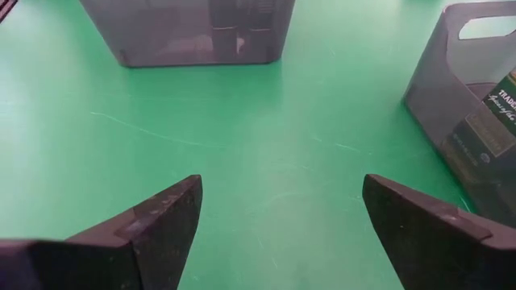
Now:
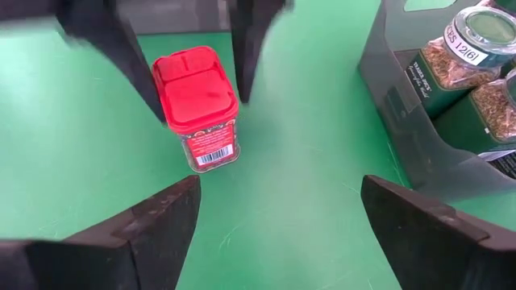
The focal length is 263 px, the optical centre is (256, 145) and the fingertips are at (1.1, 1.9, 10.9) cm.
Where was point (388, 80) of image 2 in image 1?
[454, 116]
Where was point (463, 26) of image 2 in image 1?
out of view
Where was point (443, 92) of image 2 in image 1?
out of view
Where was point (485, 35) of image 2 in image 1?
out of view
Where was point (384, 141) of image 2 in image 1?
[454, 192]
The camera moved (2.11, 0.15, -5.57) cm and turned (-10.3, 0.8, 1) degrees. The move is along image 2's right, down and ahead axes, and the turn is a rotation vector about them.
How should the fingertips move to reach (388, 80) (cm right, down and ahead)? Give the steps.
In image 1: (454, 116)
Lens distortion: small
Without the rotation = (454, 116) rotated by (10.3, -0.8, -1) degrees = (455, 64)
Shift in x = 455 - 388 = 67 px
Pixels from centre = 455 - 256 = 199 px
Depth = (focal length * move right - pixels from centre * move ahead) / shift = (263 * 2.11 - 199 * (-5.57)) / 67 = (554.93 - (-1108.43)) / 67 = 1663.36 / 67 = 24.8 cm
Right of the camera = (x - centre x) * depth / focal length = (388 - 256) * 24.8 / 263 = 12.4 cm
Down from the camera = (y - centre y) * depth / focal length = (80 - 145) * 24.8 / 263 = -6.1 cm
Offset = (right, down, depth) - fingertips = (12.4, -6.1, 24.8) - (1.1, 1.9, 10.9) = (11.3, -8.0, 13.9) cm
Between the fingers? no
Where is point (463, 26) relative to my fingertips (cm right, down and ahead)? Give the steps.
In image 1: out of view, so can't triangulate
Estimated depth ≈ 17.1 cm
Right of the camera ≈ 13.6 cm
Down from the camera ≈ -7.9 cm
Offset = (right, down, depth) - fingertips = (13.6, -7.9, 17.1) - (1.1, 1.9, 10.9) = (12.5, -9.8, 6.2) cm
Between the fingers? no
